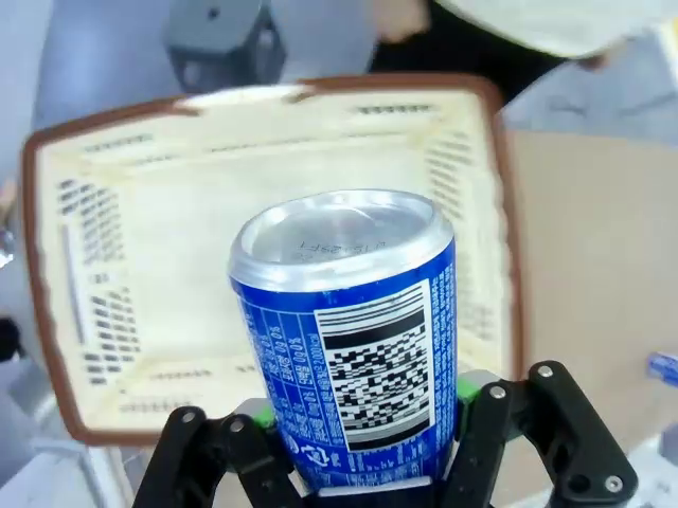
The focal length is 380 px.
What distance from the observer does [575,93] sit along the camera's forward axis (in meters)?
1.304

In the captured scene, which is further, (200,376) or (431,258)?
(200,376)

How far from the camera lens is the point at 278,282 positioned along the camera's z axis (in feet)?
0.252

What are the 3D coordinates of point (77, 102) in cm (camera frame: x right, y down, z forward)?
(-92.5, -55.8, 105.0)

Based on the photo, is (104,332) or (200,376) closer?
(104,332)

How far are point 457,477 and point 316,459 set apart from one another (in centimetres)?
3.8

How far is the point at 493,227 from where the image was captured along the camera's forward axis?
0.939 feet

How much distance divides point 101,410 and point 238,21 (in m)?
0.984

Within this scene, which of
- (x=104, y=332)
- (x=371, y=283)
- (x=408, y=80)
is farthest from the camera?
(x=104, y=332)

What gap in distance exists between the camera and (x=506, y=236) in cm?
27.5

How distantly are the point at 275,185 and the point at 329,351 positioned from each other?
1.274 ft

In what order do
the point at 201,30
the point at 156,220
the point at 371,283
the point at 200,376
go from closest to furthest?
the point at 371,283 → the point at 200,376 → the point at 156,220 → the point at 201,30

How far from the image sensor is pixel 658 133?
136.7cm

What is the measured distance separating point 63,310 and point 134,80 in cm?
113.6

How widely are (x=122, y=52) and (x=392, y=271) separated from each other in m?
1.446

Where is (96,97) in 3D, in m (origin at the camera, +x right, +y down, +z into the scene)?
(-0.841, -0.562, 1.058)

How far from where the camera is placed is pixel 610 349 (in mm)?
518

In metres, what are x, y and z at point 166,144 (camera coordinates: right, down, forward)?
(-0.164, -0.109, 0.327)

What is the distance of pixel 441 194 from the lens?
0.394 m

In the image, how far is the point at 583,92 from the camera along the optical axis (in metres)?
1.308

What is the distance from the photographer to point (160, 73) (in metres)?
1.078

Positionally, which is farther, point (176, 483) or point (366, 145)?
point (366, 145)
